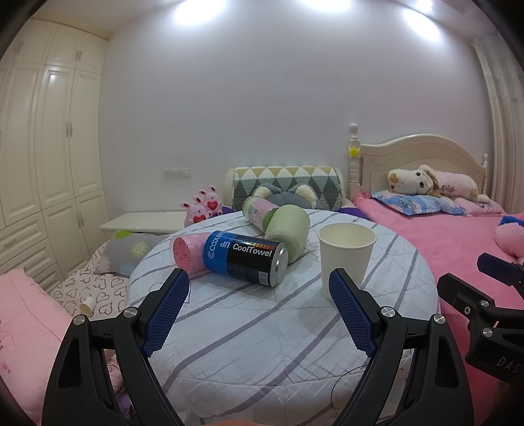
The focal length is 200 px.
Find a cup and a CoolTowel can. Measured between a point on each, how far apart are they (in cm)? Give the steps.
Cup: pixel (346, 259), depth ≈ 19.3 cm
CoolTowel can: pixel (246, 262), depth ≈ 25.5 cm
Offset in the image plane ≈ 10.8 cm
Depth offset = 25.5 - 19.3 = 6.2 cm
Distance = √(offset in the image plane² + depth offset²) = √(10.8² + 6.2²) = 12.5 cm
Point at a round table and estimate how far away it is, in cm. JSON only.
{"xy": [262, 328], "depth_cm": 19.2}
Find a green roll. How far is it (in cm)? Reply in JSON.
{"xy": [288, 229], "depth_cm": 31.4}
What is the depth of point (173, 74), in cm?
119.3
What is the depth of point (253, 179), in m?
1.213
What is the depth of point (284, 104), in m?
1.189
